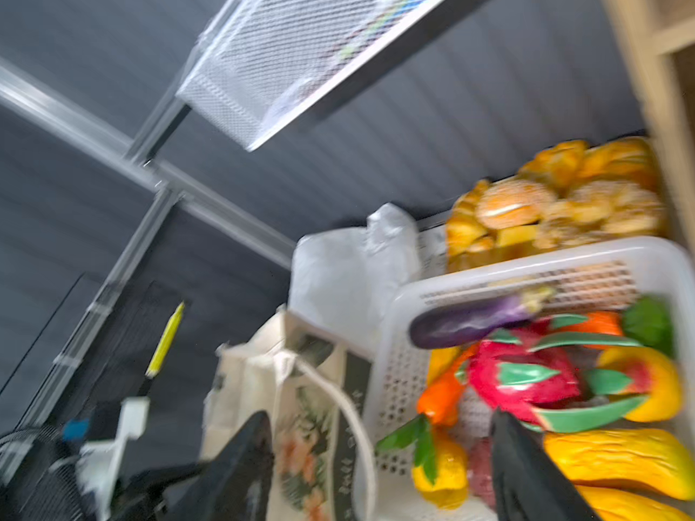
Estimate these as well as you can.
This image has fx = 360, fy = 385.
- Is the white basket @ [598, 276] less than 0.82 m from where the fingers end?
- Yes.
- How far forward of the tool tip is the eggplant @ [453, 325], along the tool axis?
- 0.290 m.
- How far do I shift left or right to line up with the eggplant @ [453, 325]?
- Right: 0.093 m.
